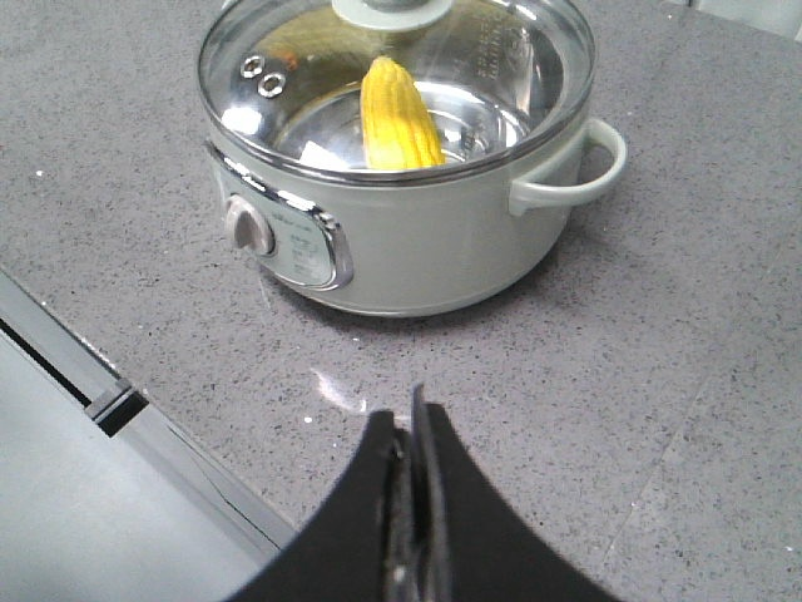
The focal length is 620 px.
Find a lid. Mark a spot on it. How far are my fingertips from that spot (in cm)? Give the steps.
Where the fingertips would meet: pixel (412, 455), depth: about 11.7 cm
Lid: pixel (499, 69), depth: about 44.8 cm
Ahead = object depth - fingertip depth = 44.8 - 11.7 = 33.1 cm
Right of the fingertips: about 7.1 cm
Down from the fingertips: about -18.9 cm
Straight-line distance = sqrt(ahead^2 + right^2 + down^2) = sqrt(33.1^2 + 7.1^2 + (-18.9)^2) = 38.8 cm
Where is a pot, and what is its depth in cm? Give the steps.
Position in the image: (421, 241)
Edges: (211, 158), (625, 158)
Apparent size = 625 - 211 = 414 px
Real size: about 23.1 cm
Depth = focal length * real size / apparent size = 620 * 23.1 / 414 = 34.6 cm
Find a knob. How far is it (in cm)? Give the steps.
Position in the image: (248, 231)
Edges: (227, 202), (265, 254)
Apparent size = sqrt((265 - 227)^2 + (254 - 202)^2) = 64 px
Real size: about 3.8 cm
Depth = focal length * real size / apparent size = 620 * 3.8 / 64 = 36.8 cm
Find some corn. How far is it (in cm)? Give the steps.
Position in the image: (399, 132)
Edges: (361, 115), (426, 110)
Apparent size = sqrt((426 - 361)^2 + (115 - 110)^2) = 65 px
Real size: about 4.5 cm
Depth = focal length * real size / apparent size = 620 * 4.5 / 65 = 42.9 cm
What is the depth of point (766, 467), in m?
0.349
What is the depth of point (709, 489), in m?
0.342
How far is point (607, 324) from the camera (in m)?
0.412
